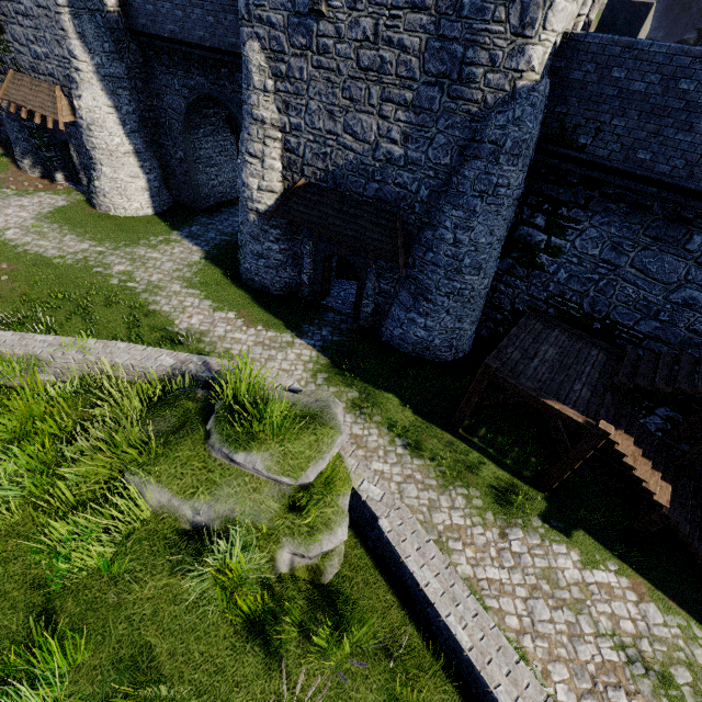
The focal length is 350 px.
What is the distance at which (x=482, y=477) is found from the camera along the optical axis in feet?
35.0

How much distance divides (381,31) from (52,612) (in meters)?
13.9

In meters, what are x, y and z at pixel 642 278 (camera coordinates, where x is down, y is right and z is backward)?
(-2.26, 9.03, -10.88)

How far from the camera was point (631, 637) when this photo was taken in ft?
26.2

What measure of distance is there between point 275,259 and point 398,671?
15.0 metres

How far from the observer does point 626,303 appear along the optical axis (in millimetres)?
11453

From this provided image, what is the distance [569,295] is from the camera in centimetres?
1245

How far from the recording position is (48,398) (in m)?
5.69

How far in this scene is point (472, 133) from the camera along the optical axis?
10070 mm

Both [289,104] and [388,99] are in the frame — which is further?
[289,104]

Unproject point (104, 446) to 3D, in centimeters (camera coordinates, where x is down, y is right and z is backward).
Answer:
(118, -302, -430)

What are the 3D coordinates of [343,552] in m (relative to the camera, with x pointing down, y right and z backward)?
(2.93, -0.10, -5.10)

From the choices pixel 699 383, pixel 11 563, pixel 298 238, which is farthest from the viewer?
pixel 298 238

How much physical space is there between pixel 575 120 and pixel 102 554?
14.0 metres

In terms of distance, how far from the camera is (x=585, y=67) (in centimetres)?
921

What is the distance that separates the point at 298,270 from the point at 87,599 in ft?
46.7

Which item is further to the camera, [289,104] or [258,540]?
[289,104]

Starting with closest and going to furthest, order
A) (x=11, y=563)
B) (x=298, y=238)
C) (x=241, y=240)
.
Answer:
(x=11, y=563) < (x=298, y=238) < (x=241, y=240)

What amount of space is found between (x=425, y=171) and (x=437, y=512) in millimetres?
10382

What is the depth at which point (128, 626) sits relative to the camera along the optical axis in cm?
376

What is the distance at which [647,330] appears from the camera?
11.4 m

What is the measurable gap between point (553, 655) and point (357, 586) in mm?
6215

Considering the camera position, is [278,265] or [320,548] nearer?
[320,548]
